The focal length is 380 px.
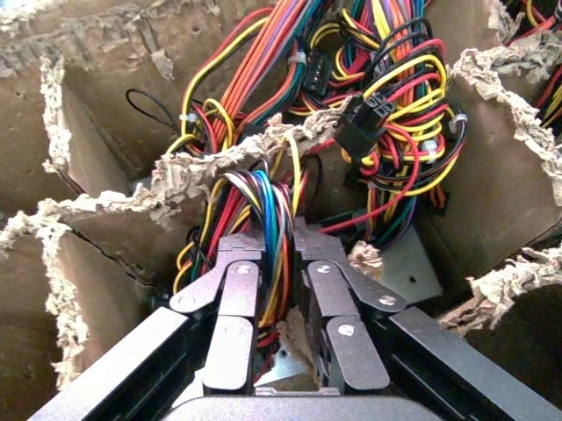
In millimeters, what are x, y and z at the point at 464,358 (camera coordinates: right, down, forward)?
(38, 31, 82)

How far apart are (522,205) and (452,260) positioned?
6.8cm

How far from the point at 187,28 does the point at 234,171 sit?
0.316ft

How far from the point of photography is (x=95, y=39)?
0.617ft

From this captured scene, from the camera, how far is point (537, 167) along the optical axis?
141 mm

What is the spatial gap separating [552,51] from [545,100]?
0.028 meters

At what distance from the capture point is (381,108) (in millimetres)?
122

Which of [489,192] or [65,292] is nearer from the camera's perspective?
[65,292]

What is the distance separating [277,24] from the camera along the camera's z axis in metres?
0.187

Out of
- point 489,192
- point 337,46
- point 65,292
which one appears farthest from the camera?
point 337,46

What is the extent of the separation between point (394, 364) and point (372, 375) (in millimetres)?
22

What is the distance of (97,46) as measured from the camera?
19.1cm

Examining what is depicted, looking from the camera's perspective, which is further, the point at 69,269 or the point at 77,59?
the point at 77,59

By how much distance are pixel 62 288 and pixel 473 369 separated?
4.89 inches

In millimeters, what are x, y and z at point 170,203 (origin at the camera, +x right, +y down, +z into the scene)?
(-49, -3, 166)

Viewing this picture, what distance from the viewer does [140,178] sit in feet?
0.911

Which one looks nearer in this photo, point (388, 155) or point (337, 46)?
point (388, 155)

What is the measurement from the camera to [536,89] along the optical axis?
18.6 cm

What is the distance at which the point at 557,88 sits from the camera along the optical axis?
193 millimetres

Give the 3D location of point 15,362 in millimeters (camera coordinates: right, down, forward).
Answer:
(-155, 89, 208)

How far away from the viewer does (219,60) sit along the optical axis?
0.650ft

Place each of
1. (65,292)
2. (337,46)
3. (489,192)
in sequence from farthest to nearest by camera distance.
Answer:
(337,46)
(489,192)
(65,292)

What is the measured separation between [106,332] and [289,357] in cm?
10.6
